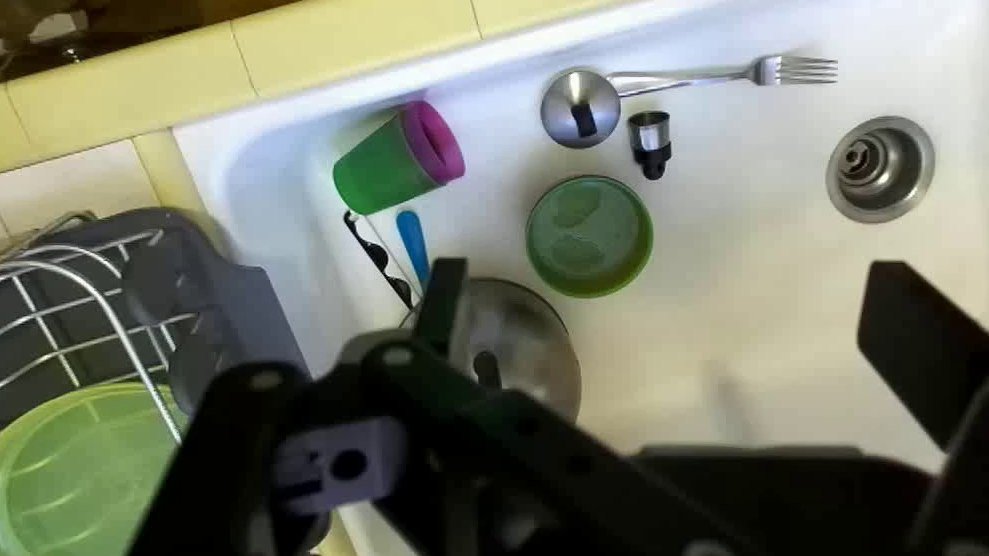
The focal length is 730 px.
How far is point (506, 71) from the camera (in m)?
0.656
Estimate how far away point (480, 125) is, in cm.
67.3
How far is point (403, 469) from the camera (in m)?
0.117
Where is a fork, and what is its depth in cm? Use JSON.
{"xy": [778, 70], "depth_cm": 66.6}
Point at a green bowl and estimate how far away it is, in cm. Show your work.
Pixel: (588, 237)
Edges: (525, 237), (653, 237)
Size in pixels = 653 − 525 = 128 px
Physical size ≈ 12.0 cm
Depth = focal length × physical size / size in pixels = 730 × 12.0 / 128 = 68.4 cm
